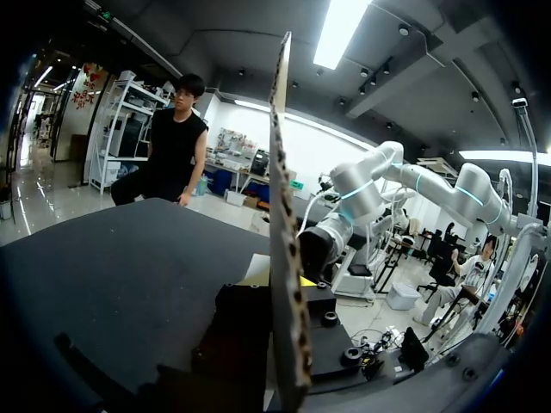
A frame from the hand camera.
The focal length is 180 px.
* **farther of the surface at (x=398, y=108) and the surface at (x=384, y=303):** the surface at (x=398, y=108)
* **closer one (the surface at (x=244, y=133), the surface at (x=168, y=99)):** the surface at (x=168, y=99)
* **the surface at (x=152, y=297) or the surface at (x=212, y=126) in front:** the surface at (x=152, y=297)
